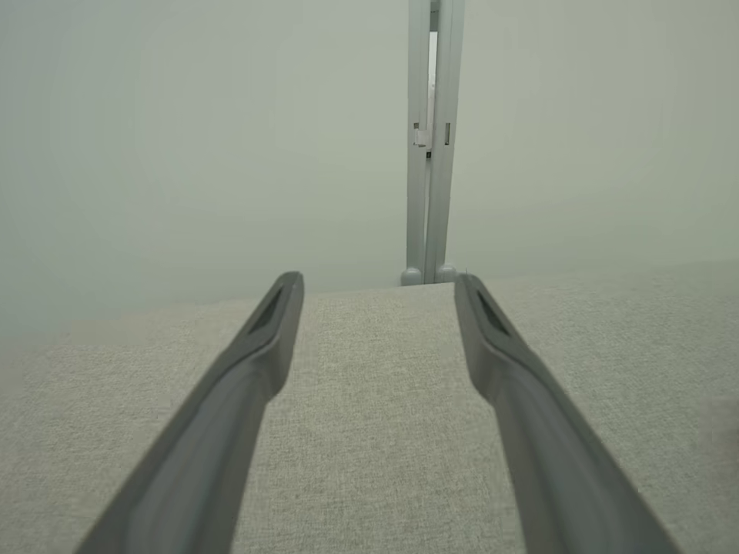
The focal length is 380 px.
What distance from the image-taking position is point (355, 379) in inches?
10.89

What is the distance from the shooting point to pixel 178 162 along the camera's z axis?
0.584 meters

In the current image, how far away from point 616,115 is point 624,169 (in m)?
0.105

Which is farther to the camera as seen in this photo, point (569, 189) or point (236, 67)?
point (569, 189)

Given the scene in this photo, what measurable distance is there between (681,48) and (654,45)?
5.3 cm

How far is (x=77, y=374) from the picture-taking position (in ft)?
0.981

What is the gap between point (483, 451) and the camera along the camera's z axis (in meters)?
0.221

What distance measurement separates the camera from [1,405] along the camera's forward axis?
274 millimetres

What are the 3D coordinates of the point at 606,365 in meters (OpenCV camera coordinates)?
(0.178, 0.066, 0.279)

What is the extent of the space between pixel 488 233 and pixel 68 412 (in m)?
0.651

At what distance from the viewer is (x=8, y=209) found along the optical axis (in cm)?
58.5

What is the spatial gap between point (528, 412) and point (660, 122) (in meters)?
0.808

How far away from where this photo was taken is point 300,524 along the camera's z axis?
190 millimetres

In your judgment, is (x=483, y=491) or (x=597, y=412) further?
(x=597, y=412)

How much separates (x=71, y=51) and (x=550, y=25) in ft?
2.303

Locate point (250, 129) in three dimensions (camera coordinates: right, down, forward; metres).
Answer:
(-0.184, -0.230, 0.575)

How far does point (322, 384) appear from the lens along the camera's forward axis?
274mm

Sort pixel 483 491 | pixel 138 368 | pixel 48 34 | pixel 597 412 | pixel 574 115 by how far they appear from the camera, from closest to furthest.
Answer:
1. pixel 483 491
2. pixel 597 412
3. pixel 138 368
4. pixel 48 34
5. pixel 574 115

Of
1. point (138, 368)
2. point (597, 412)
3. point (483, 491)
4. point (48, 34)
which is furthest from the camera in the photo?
point (48, 34)

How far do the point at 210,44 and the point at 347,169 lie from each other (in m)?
0.266

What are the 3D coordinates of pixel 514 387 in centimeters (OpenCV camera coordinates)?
(2.9, 2.2, 7.5)

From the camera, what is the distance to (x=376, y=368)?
28.6 cm

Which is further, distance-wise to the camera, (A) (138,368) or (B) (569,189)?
(B) (569,189)
